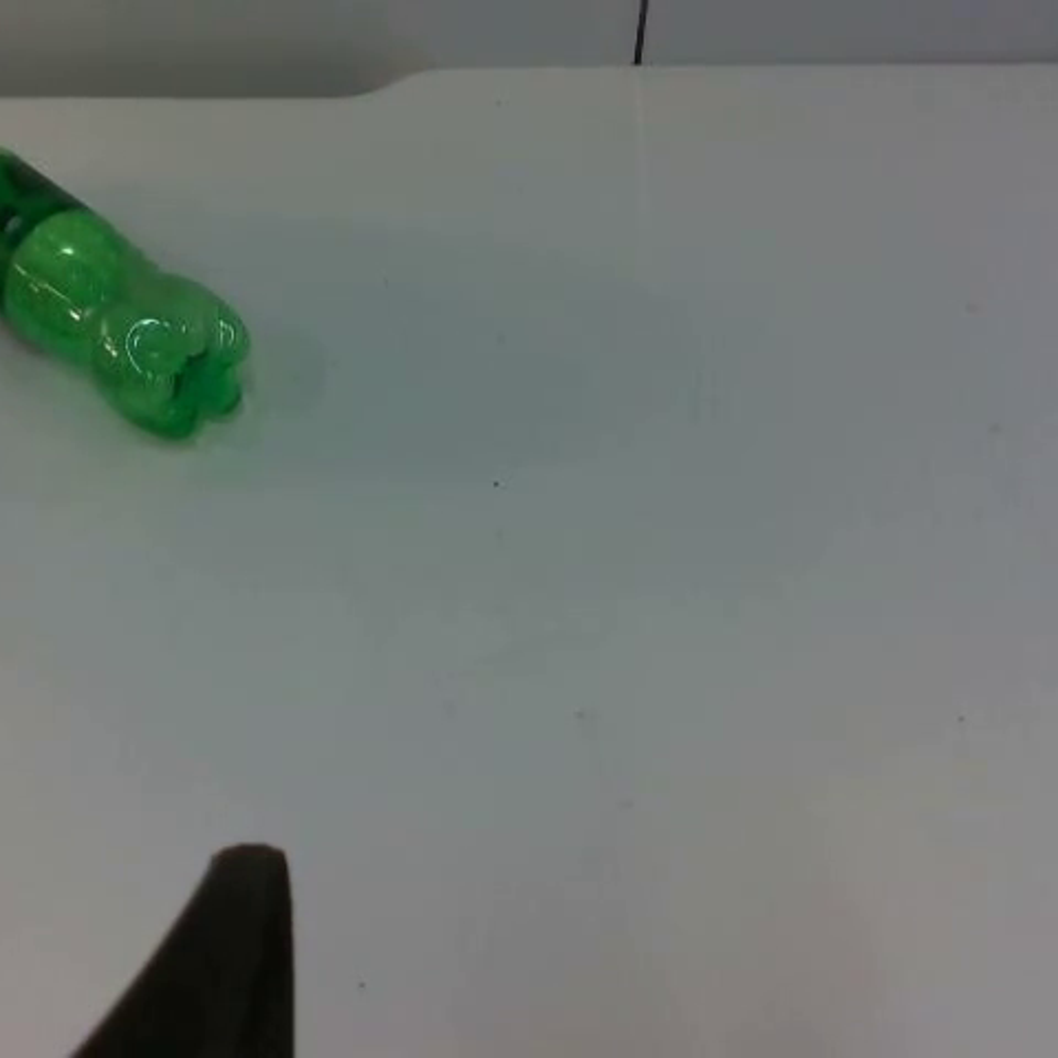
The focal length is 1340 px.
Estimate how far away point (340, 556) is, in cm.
51.2
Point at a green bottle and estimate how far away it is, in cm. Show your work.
Location: (159, 342)
Endpoints: (14, 327), (94, 214)
Size in the image = sqrt((94 - 14)^2 + (327 - 214)^2) = 138 px
Physical size: about 5.8 cm
Distance = focal length * physical size / size in the image = 1340 * 5.8 / 138 = 56.3 cm
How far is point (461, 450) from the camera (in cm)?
54.4
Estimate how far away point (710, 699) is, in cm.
46.2
